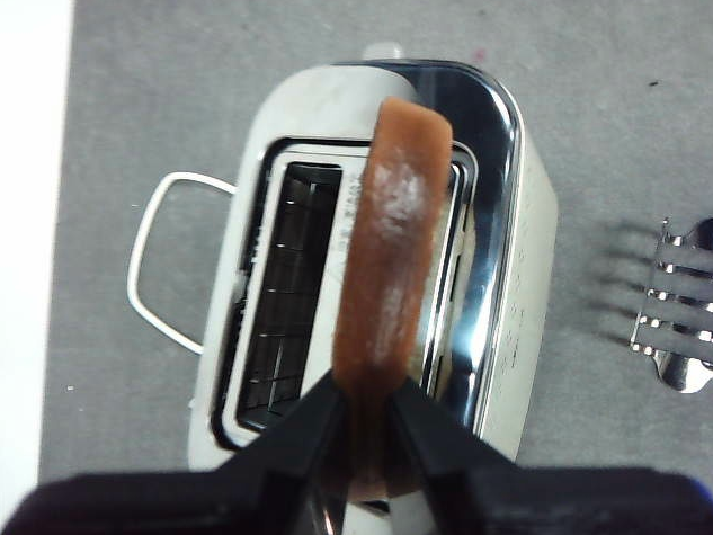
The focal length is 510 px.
The nearer to the camera, of point x=42, y=295 and point x=230, y=272, is point x=230, y=272.
The camera sees the toaster at pixel x=324, y=299 at a depth of 26 cm.
Going straight from the toaster at pixel x=324, y=299 to point x=230, y=272 covers 6 cm.
Looking through the camera, point x=410, y=64 is about 25 cm away.
The distance from the camera to point x=65, y=77 comes out to 61 cm.
distance from point x=28, y=320 to point x=42, y=295 is roughly 3 cm
Depth-wise, point x=28, y=320 exceeds point x=518, y=321 by 33 cm.
